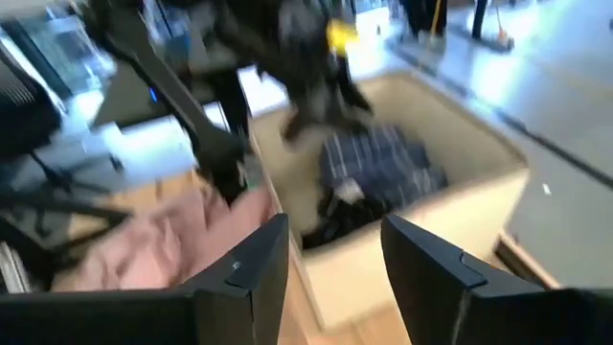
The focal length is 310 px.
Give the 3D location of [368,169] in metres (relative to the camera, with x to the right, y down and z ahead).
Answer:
(0.089, -0.007, 0.502)

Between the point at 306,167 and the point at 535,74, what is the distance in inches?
104.47

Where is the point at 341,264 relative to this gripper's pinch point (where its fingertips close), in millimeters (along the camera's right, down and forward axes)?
(19, 77, 218)

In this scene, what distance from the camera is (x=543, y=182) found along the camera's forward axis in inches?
65.52

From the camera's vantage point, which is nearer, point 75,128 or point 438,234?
point 438,234

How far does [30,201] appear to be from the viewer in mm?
485

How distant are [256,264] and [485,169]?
0.43 meters

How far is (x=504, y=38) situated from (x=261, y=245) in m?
3.41

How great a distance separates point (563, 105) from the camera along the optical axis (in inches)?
82.65

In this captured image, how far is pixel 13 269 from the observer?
0.51 meters

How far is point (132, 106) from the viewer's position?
3.073 ft

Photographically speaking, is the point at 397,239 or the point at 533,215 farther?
the point at 533,215

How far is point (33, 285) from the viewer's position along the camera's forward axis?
54.6cm

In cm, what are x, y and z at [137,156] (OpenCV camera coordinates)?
(-135.0, -12.7, 236.7)

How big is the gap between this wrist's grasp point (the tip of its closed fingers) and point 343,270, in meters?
0.25

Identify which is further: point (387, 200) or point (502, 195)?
point (387, 200)

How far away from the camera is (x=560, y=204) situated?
154.8 cm

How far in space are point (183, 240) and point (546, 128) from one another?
2267 millimetres

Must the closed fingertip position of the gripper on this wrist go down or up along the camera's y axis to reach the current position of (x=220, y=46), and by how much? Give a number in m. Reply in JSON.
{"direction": "up", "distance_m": 0.150}

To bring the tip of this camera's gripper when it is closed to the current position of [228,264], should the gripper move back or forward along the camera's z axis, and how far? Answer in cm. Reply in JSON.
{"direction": "back", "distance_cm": 4.2}

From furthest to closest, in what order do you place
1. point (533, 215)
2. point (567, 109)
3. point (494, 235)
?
point (567, 109), point (533, 215), point (494, 235)

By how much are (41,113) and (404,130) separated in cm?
231.9

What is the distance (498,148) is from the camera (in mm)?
394

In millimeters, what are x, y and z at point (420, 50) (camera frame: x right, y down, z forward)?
(1053, -1200, 3018)

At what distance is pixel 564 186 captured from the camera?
1621 mm

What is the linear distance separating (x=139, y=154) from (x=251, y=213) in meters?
2.20

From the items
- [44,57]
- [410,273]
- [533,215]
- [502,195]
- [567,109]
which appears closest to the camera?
[410,273]
